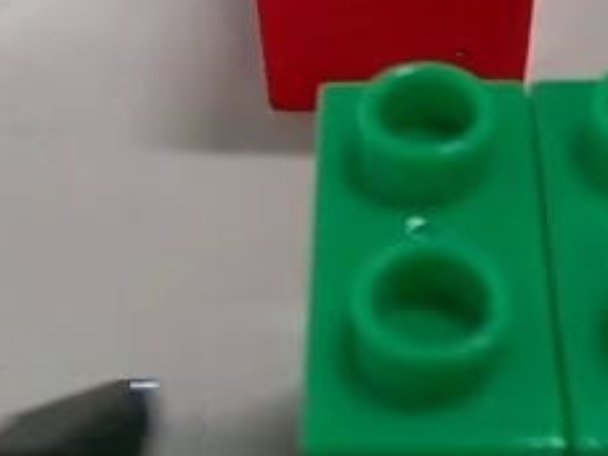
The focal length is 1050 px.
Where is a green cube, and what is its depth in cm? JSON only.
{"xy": [434, 420], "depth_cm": 6.6}
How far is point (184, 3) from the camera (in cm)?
14.0
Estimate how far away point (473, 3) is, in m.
0.116
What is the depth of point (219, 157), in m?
0.124
